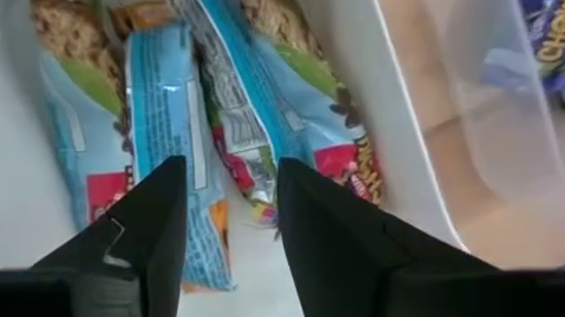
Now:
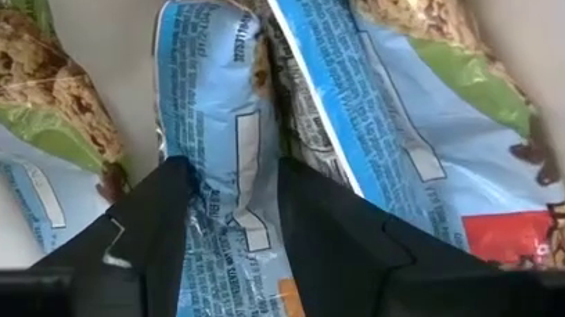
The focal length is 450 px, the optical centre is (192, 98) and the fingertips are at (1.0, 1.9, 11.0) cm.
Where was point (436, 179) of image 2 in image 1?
[300, 130]
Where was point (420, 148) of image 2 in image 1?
[289, 111]
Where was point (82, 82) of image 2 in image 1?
[114, 59]
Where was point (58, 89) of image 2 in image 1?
[101, 60]
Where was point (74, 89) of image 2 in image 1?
[109, 62]
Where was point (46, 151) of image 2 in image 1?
[88, 95]
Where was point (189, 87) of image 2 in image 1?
[155, 74]
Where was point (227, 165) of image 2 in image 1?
[183, 117]
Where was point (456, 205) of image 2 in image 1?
[310, 145]
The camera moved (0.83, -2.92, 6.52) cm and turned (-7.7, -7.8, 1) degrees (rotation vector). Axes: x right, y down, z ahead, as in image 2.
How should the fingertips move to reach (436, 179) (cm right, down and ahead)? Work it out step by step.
In image 1: (300, 130)
Lens distortion: small
Without the rotation = (300, 130) rotated by (7.7, 7.8, -1) degrees = (367, 67)
Shift in y = 67 - 179 = -112 px
Pixels from centre = 67 - 98 = -31 px
Depth = (focal length · move down - pixels from centre · move ahead) / shift = (450 · (-2.92) - (-31) · 6.52) / (-112) = (-1314 - (-202.12)) / (-112) = -1111.88 / (-112) = 9.9 cm
Right of the camera = (x - centre x) · depth / focal length = (436 - 192) · 9.9 / 450 = 5.4 cm
Down from the camera = (y - centre y) · depth / focal length = (179 - 98) · 9.9 / 450 = 1.8 cm
Offset = (right, down, depth) - fingertips = (5.4, 1.8, 9.9) - (1.0, 1.9, 11.0) = (4.4, -0.1, -1.1) cm
Between the fingers? maybe
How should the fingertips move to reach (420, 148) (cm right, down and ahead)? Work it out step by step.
In image 1: (289, 111)
Lens distortion: small
Without the rotation = (289, 111) rotated by (7.7, 7.8, -1) degrees = (356, 47)
Shift in y = 47 - 148 = -101 px
Pixels from centre = 47 - 98 = -51 px
Depth = (focal length · move down - pixels from centre · move ahead) / shift = (450 · (-2.92) - (-51) · 6.52) / (-101) = (-1314 - (-332.52)) / (-101) = -981.48 / (-101) = 9.7 cm
Right of the camera = (x - centre x) · depth / focal length = (420 - 192) · 9.7 / 450 = 4.9 cm
Down from the camera = (y - centre y) · depth / focal length = (148 - 98) · 9.7 / 450 = 1.1 cm
Offset = (right, down, depth) - fingertips = (4.9, 1.1, 9.7) - (1.0, 1.9, 11.0) = (3.9, -0.8, -1.3) cm
Between the fingers? maybe
